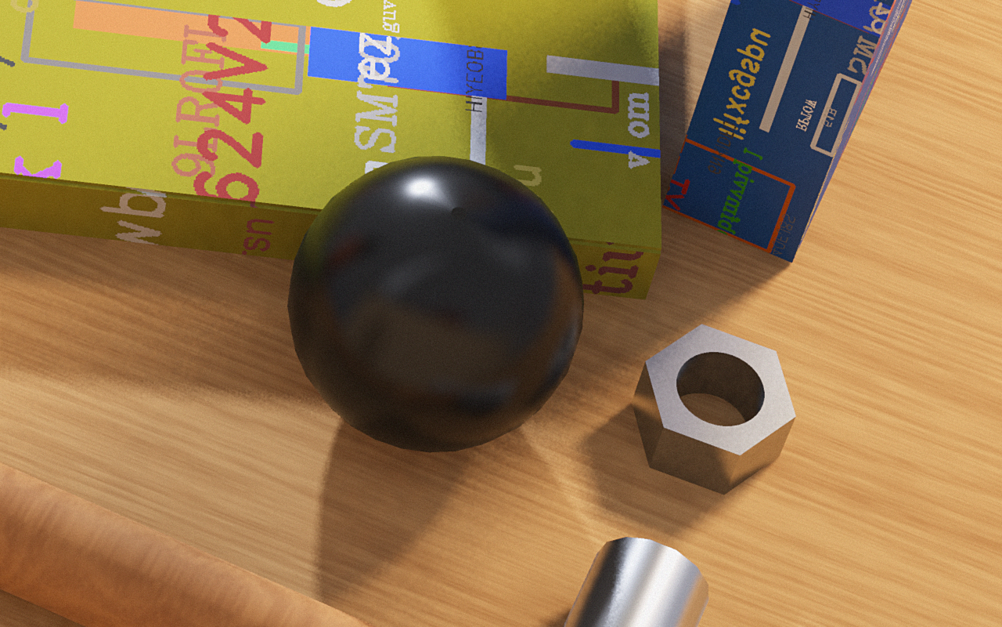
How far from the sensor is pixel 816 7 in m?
0.770

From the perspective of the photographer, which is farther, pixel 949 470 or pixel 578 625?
pixel 949 470

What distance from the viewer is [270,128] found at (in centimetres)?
81.1

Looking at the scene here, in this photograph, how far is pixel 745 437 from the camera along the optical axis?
783 mm

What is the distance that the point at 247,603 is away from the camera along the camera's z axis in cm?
72.6

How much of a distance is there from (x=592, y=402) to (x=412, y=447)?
5.7 cm

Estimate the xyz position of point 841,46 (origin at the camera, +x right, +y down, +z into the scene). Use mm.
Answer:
(77, -61, 776)

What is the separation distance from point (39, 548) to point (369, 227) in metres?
0.099

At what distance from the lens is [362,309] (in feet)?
2.432

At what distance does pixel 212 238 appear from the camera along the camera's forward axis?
80.7 cm

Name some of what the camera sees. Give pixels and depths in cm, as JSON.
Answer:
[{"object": "nut", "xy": [726, 379], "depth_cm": 80.4}]

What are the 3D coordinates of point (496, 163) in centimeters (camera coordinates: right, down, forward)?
(-0.1, -3.6, 81.6)

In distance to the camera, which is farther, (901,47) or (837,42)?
(901,47)

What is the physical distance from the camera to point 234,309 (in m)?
0.802

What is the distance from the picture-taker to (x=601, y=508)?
0.786 m

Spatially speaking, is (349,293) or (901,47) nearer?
(349,293)

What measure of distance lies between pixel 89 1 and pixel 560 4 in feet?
0.383

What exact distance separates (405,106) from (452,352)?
101mm
